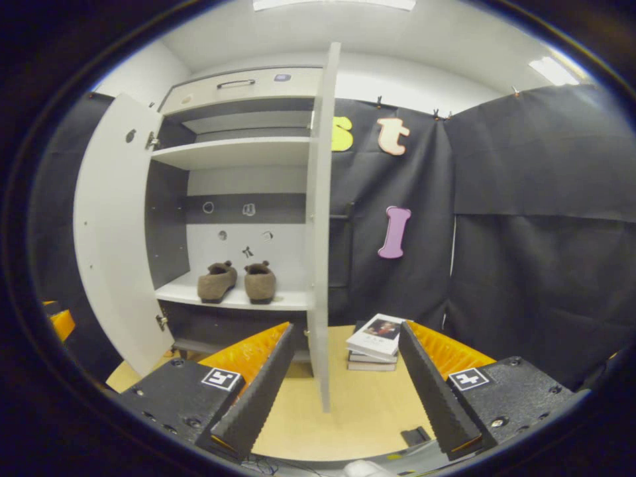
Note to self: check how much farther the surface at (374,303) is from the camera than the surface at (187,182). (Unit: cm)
41.1
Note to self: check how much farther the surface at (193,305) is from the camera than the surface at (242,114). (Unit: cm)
15.7
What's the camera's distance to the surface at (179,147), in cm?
42.5
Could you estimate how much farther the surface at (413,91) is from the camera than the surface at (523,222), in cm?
49.2
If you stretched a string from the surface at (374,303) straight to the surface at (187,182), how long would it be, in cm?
114.4
